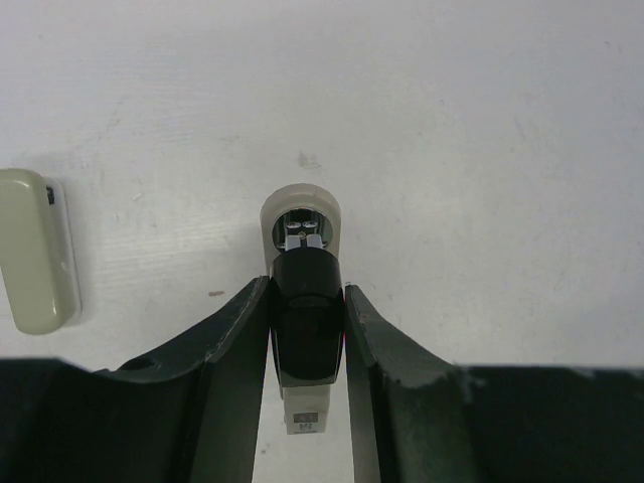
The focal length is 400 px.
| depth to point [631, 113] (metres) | 0.418 |
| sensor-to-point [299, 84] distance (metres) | 0.329 |
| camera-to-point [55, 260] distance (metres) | 0.252 |
